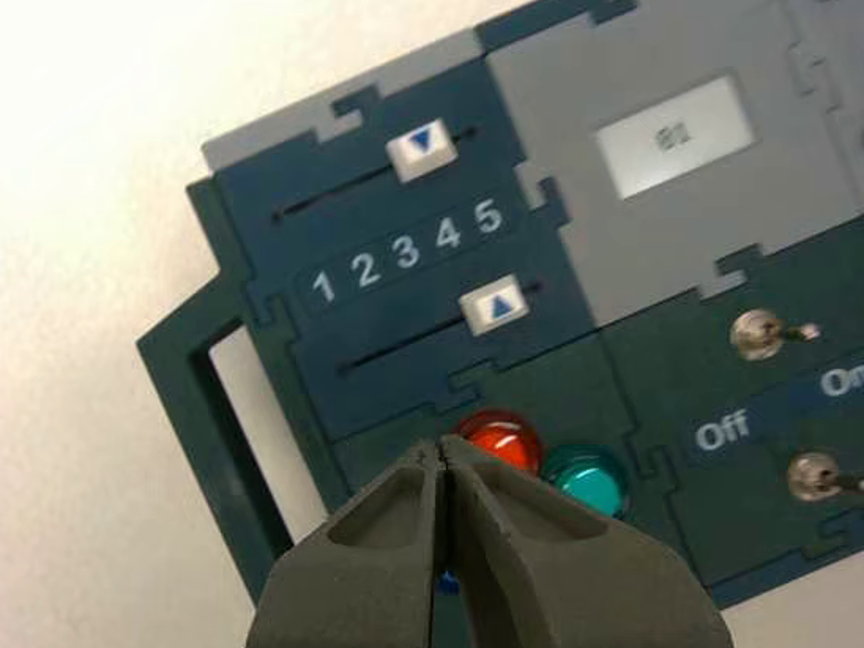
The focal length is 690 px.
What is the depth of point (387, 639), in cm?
7.0
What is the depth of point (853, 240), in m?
0.233
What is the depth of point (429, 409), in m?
0.235
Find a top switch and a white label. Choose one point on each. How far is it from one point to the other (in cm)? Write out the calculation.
Top switch: at (423, 150), depth ≈ 21.5 cm
White label: at (691, 130), depth ≈ 23.1 cm
Gap across the image ≈ 9.3 cm
Depth gap = 23.1 - 21.5 = 1.6 cm
Total distance = √(gap across the image² + depth gap²) = √(9.3² + 1.6²) = 9.4 cm
